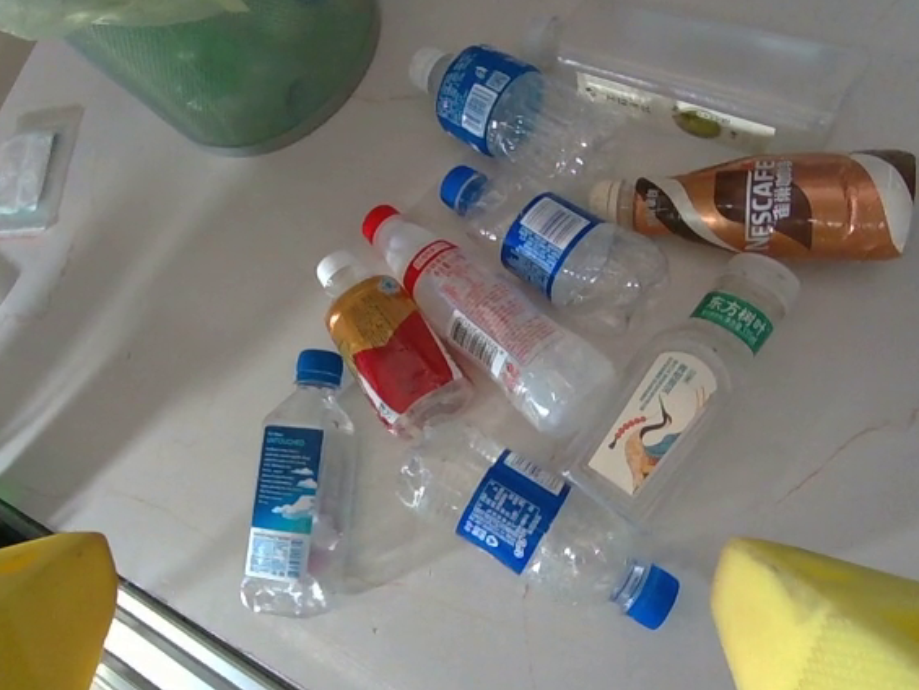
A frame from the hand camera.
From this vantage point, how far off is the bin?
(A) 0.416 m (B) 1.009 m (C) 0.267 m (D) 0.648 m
(A)
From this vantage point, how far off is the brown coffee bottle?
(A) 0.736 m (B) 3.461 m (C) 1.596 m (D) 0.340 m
(D)
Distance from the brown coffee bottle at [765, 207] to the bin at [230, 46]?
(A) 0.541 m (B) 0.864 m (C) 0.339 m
(C)
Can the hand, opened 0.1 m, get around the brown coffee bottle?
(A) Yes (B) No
(A)
